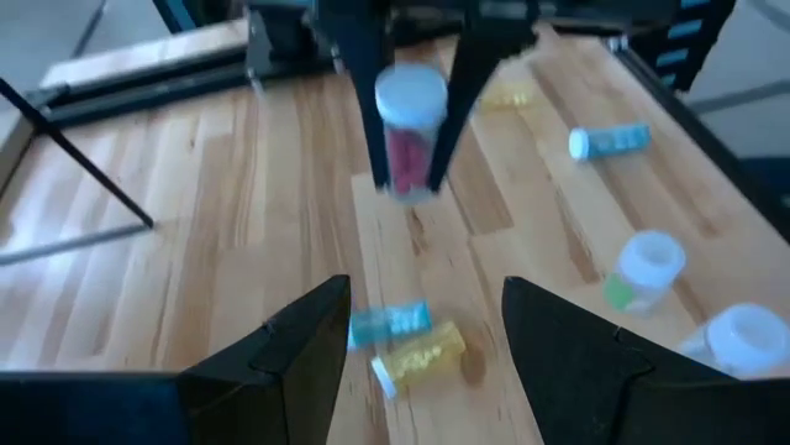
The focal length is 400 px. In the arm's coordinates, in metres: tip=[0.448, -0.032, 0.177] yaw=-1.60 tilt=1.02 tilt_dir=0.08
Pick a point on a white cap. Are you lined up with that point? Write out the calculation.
White cap: at (747, 329)
Spot straight below the gripper: (463, 432)
Gap right in the picture ≈ 0.152 m
Gap up in the picture ≈ 0.032 m
Picture right, in the arm's axes = (cos(yaw), sin(yaw)) = (cos(-1.60), sin(-1.60)) = (-0.029, -1.000)
Picture up, in the arm's axes = (-sin(yaw), cos(yaw)) = (1.000, -0.029)
Move = gap right × picture right + gap up × picture up = 0.152 × (-0.029, -1.000) + 0.032 × (1.000, -0.029) = (0.028, -0.153) m
Goal = tip + move = (0.448, -0.032) + (0.028, -0.153) = (0.476, -0.185) m
Distance to move = √(0.028² + (-0.153)²) = 0.156 m
Lined up (within 0.02 m)? 0.156 ≥ 0.02, so no
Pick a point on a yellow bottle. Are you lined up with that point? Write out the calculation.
Yellow bottle: at (435, 350)
Spot straight below the gripper: (463, 432)
Gap right in the picture ≈ -0.015 m
Gap up in the picture ≈ 0.052 m
Picture right, in the arm's axes = (cos(yaw), sin(yaw)) = (cos(-1.60), sin(-1.60)) = (-0.029, -1.000)
Picture up, in the arm's axes = (-sin(yaw), cos(yaw)) = (1.000, -0.029)
Move = gap right × picture right + gap up × picture up = -0.015 × (-0.029, -1.000) + 0.052 × (1.000, -0.029) = (0.052, 0.013) m
Goal = tip + move = (0.448, -0.032) + (0.052, 0.013) = (0.500, -0.019) m
Distance to move = √(0.052² + 0.013²) = 0.054 m
Lined up (within 0.02 m)? 0.054 ≥ 0.02, so no
